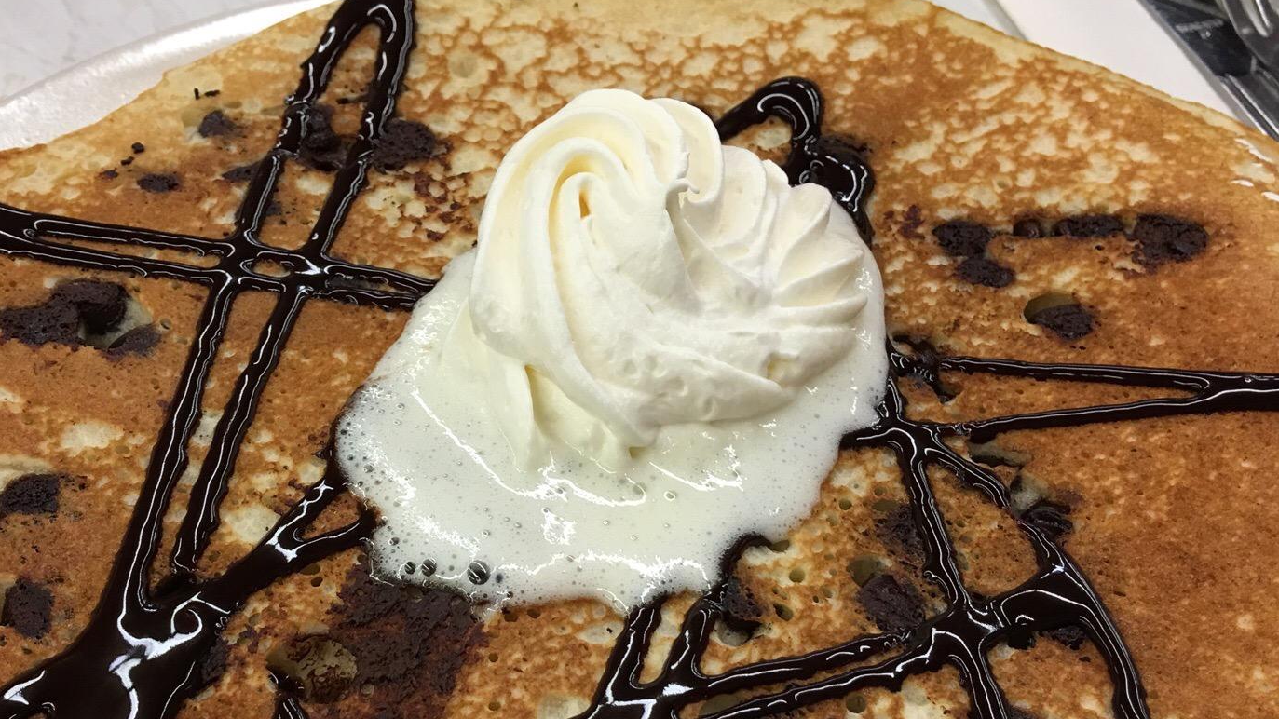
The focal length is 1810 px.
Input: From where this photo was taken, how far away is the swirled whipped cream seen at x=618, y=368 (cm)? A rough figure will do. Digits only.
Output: 23
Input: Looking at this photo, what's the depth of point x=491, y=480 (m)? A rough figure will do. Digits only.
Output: 0.23
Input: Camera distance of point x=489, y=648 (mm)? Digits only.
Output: 220
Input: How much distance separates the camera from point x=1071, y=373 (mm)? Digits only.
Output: 239
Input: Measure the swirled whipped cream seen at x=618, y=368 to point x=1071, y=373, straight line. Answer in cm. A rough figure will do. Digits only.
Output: 6
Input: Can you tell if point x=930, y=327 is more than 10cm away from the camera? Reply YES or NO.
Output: YES
